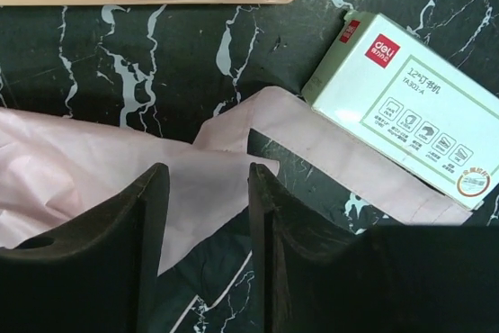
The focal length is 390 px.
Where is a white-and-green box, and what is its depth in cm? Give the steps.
Location: (421, 108)
Opposite edges: (390, 158), (451, 65)
Apparent span = √((451 - 390)² + (158 - 65)²) = 111 px
Real span ≈ 5.5 cm
Depth = focal length · real span / apparent span = 390 · 5.5 / 111 = 19.3 cm
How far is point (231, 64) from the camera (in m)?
0.23
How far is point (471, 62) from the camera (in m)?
0.22
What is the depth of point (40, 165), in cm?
20.8
